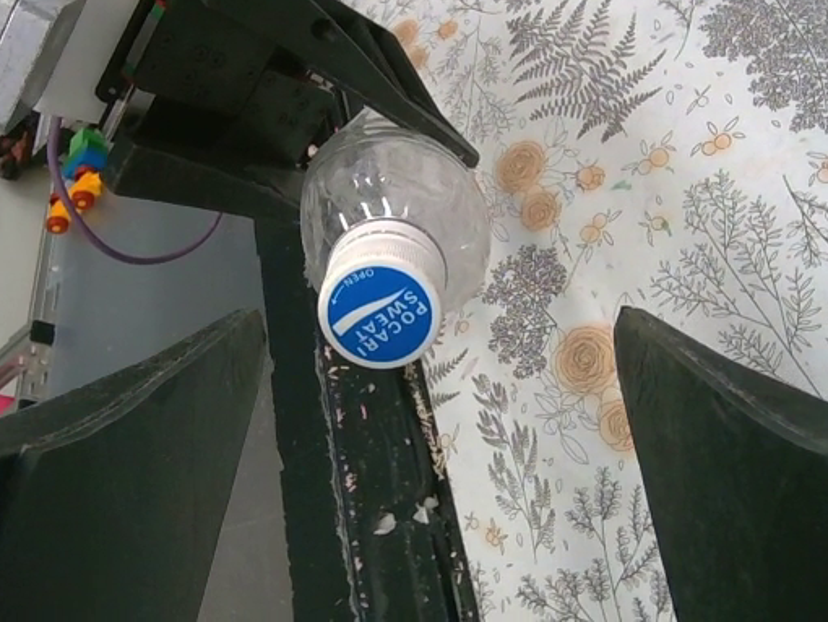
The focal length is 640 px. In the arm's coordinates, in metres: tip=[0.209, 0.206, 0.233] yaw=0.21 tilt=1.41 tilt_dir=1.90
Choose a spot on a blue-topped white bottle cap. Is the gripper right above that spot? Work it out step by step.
Blue-topped white bottle cap: at (382, 289)
Spot straight below the gripper: (439, 321)
Offset right in the image ~ -0.006 m
Offset up in the image ~ 0.005 m
Image right, in the arm's axes = (cos(yaw), sin(yaw)) = (cos(0.21), sin(0.21)) = (0.978, 0.208)
Image up, in the arm's axes = (-sin(yaw), cos(yaw)) = (-0.208, 0.978)
Move = offset right * image right + offset up * image up = -0.006 * (0.978, 0.208) + 0.005 * (-0.208, 0.978) = (-0.007, 0.004) m
New position = tip + move = (0.209, 0.206) + (-0.007, 0.004) = (0.202, 0.210) m
Length of the move = sqrt((-0.007)**2 + 0.004**2) = 0.008 m
Lined up (within 0.02 m)? 0.008 < 0.02, so yes
